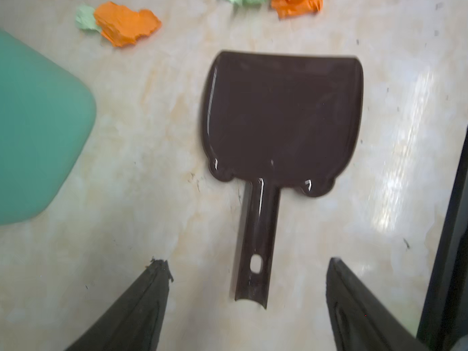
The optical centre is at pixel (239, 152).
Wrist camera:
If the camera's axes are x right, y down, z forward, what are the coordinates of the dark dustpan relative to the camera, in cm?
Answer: (4.1, -3.8, 24.8)
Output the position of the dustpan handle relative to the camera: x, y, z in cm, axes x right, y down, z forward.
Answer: (0.8, 12.5, 21.9)
